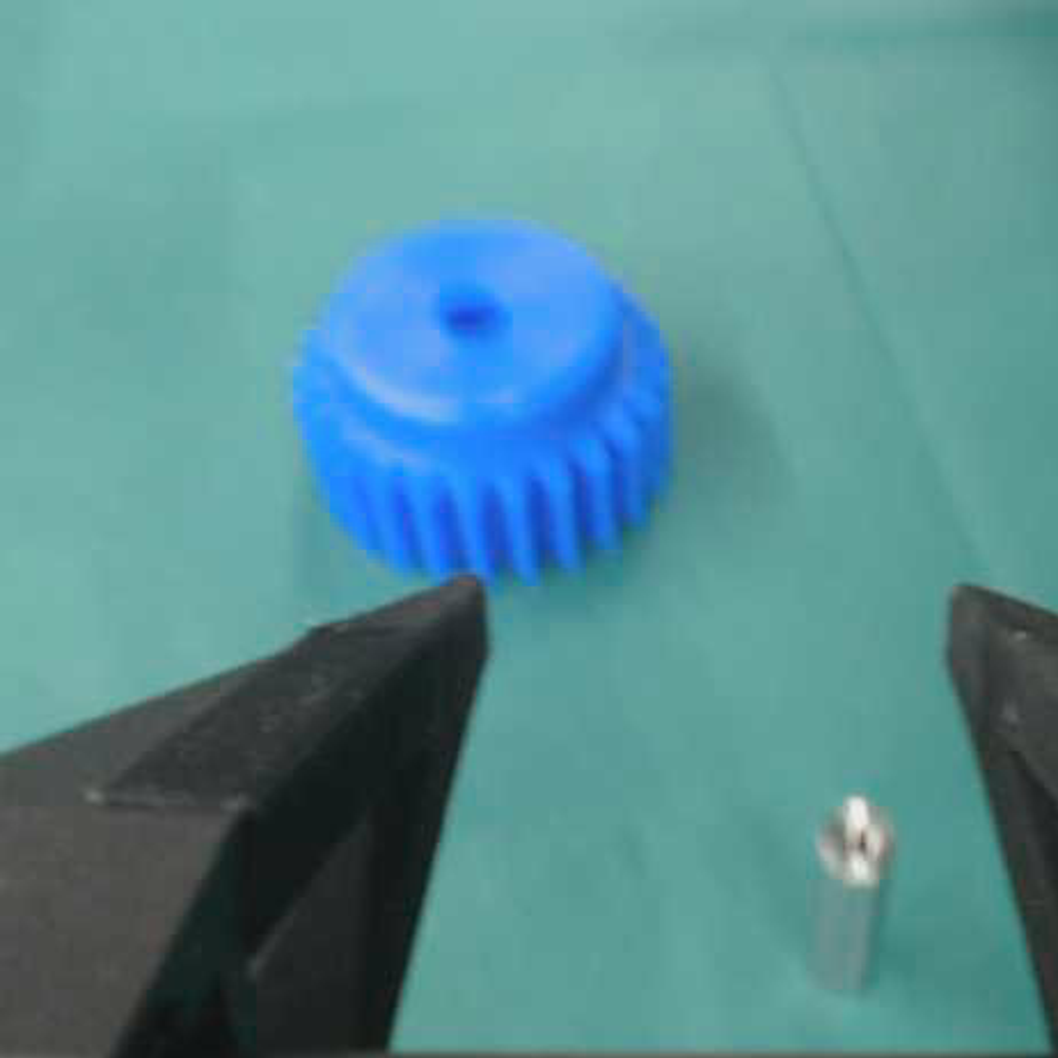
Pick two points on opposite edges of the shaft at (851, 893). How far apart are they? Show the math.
Actual span ~ 1.0 cm
Opposite edges: (817, 887), (880, 899)
Apparent span = sqrt((880 - 817)**2 + (899 - 887)**2) = 64 px
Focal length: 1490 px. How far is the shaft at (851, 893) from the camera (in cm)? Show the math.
Depth = focal length * actual span / apparent span = 1490 * 1.0 / 64 = 23.3 cm
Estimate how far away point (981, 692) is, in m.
0.151
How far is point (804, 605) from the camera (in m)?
0.315
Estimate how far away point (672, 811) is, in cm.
28.4
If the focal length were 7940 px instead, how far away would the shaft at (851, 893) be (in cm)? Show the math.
Depth = focal length * actual span / apparent span = 7940 * 1.0 / 64 = 124.1 cm
